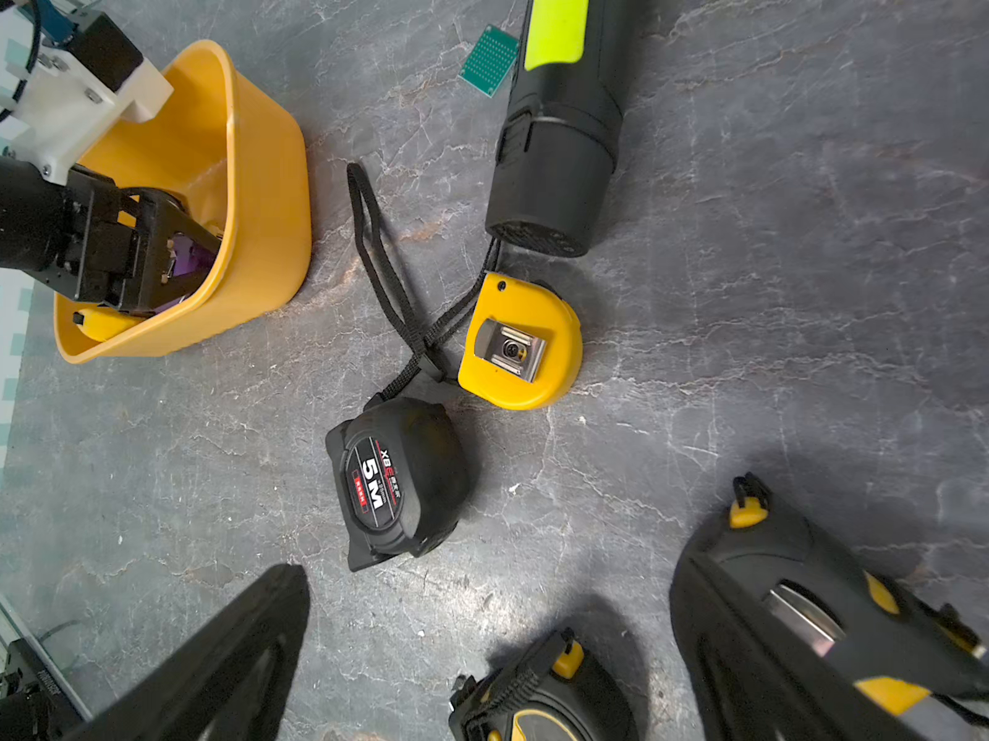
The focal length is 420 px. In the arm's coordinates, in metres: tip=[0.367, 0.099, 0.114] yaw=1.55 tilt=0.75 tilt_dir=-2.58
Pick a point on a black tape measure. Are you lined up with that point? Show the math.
Black tape measure: at (549, 698)
Spot straight below the gripper: (597, 510)
Gap right in the image ≈ -0.014 m
Gap up in the image ≈ -0.062 m
Image right, in the arm's axes = (cos(yaw), sin(yaw)) = (cos(1.55), sin(1.55)) = (0.021, 1.000)
Image up, in the arm's axes = (-sin(yaw), cos(yaw)) = (-1.000, 0.021)
Move = gap right * image right + gap up * image up = -0.014 * (0.021, 1.000) + (-0.062) * (-1.000, 0.021) = (0.062, -0.015) m
New position = tip + move = (0.367, 0.099) + (0.062, -0.015) = (0.429, 0.084) m
Distance to move = sqrt(0.062^2 + (-0.015)^2) = 0.064 m
Lined up (within 0.02 m)? 0.064 >= 0.02, so no
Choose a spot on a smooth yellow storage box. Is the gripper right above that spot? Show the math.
Smooth yellow storage box: at (232, 163)
Spot straight below the gripper: (597, 510)
Gap right in the image ≈ -0.184 m
Gap up in the image ≈ 0.171 m
Image right, in the arm's axes = (cos(yaw), sin(yaw)) = (cos(1.55), sin(1.55)) = (0.021, 1.000)
Image up, in the arm's axes = (-sin(yaw), cos(yaw)) = (-1.000, 0.021)
Move = gap right * image right + gap up * image up = -0.184 * (0.021, 1.000) + 0.171 * (-1.000, 0.021) = (-0.175, -0.180) m
New position = tip + move = (0.367, 0.099) + (-0.175, -0.180) = (0.192, -0.081) m
Distance to move = sqrt((-0.175)^2 + (-0.180)^2) = 0.251 m
Lined up (within 0.02 m)? 0.251 >= 0.02, so no
